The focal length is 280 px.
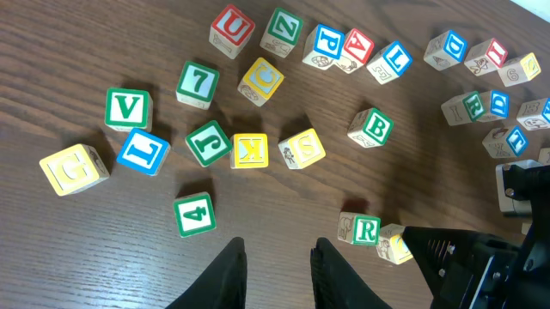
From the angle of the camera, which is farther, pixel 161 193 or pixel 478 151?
pixel 478 151

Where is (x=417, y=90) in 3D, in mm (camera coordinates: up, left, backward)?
(80, -174, -345)

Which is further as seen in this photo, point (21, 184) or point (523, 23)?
point (523, 23)

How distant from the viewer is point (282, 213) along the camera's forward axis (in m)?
0.28

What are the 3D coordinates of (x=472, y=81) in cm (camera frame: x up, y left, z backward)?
(10.0, -26.4, -37.3)

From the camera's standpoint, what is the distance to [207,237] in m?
0.26

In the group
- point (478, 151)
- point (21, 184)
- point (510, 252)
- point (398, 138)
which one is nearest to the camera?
point (510, 252)

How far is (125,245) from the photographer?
0.24 metres

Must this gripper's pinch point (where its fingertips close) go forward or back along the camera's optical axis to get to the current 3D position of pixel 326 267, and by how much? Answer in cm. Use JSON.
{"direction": "back", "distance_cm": 2.1}

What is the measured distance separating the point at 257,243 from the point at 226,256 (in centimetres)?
20.2

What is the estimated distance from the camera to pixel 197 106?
0.26 metres

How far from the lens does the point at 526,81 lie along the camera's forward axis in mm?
406

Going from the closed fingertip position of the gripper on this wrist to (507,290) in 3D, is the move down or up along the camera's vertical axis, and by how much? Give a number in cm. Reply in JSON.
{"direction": "down", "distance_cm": 5.7}

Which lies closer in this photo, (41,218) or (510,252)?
(510,252)

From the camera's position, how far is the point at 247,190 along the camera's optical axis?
0.28 meters

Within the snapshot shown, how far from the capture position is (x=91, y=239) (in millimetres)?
233

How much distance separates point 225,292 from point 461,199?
37.8 centimetres

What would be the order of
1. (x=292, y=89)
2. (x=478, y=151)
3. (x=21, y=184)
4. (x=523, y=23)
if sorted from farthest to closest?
1. (x=523, y=23)
2. (x=478, y=151)
3. (x=292, y=89)
4. (x=21, y=184)

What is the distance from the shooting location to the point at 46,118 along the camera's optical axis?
0.23m

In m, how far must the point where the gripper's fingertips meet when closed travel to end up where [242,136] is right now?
0.16

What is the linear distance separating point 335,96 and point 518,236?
331 millimetres

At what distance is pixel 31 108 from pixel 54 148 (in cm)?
3.6

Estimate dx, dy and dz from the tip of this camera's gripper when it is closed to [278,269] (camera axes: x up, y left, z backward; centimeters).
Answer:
(-8.2, -0.3, -18.4)

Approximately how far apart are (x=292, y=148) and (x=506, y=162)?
1.080 ft

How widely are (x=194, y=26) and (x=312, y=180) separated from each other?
194mm

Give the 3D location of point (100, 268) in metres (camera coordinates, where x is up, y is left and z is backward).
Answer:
(-0.096, 0.150, -0.234)

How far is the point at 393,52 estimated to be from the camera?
30.0 cm
